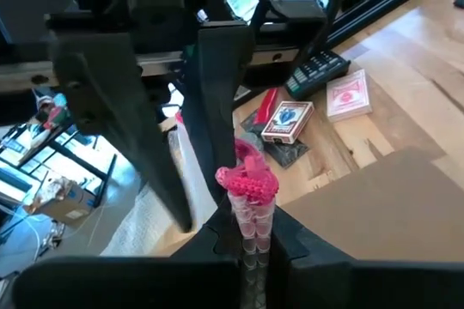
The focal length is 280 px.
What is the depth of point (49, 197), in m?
2.612
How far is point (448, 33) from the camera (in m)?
0.448
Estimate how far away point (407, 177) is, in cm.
35.0
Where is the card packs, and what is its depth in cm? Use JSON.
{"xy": [288, 122], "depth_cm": 51.3}
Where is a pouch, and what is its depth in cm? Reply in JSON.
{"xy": [248, 185], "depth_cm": 8.8}
